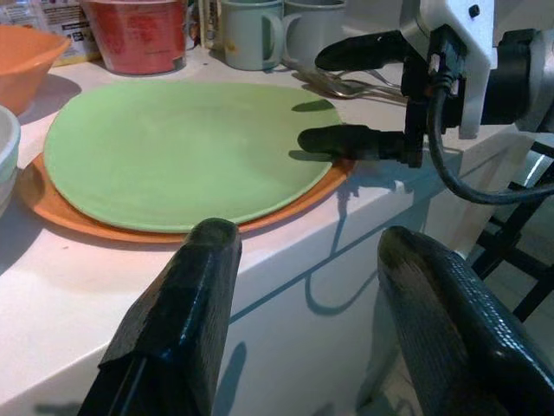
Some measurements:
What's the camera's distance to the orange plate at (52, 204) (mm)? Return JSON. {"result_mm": 216}
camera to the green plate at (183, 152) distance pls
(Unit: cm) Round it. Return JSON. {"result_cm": 28}
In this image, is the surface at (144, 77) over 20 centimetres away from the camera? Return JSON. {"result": true}
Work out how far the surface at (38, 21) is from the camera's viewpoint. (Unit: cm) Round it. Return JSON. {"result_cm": 42}
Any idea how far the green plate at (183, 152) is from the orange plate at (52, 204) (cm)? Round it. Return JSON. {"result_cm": 10}
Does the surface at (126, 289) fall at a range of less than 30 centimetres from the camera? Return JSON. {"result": true}
